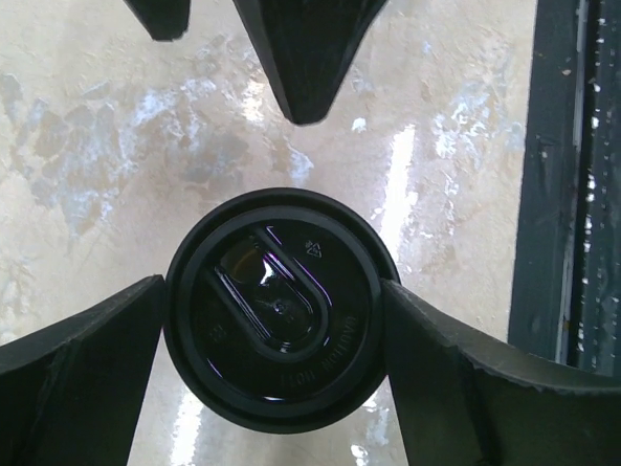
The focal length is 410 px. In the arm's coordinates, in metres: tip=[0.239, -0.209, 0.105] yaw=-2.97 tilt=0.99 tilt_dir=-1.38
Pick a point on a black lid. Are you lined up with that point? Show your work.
Black lid: pixel (275, 329)
Spot straight below the gripper: (270, 290)
Error right in the picture ≈ 0.003 m
Error up in the picture ≈ -0.014 m
Picture right, in the arm's axes = (cos(yaw), sin(yaw)) = (cos(-2.97), sin(-2.97)) = (-0.985, -0.171)
Picture up, in the arm's axes = (-sin(yaw), cos(yaw)) = (0.171, -0.985)
Move = error right × picture right + error up × picture up = 0.003 × (-0.985, -0.171) + (-0.014) × (0.171, -0.985) = (-0.005, 0.013) m
Target = tip + move = (0.239, -0.209) + (-0.005, 0.013) = (0.234, -0.196) m
Distance to move = √((-0.005)² + 0.013²) = 0.014 m
Lined up (within 0.02 m)? 0.014 < 0.02, so yes
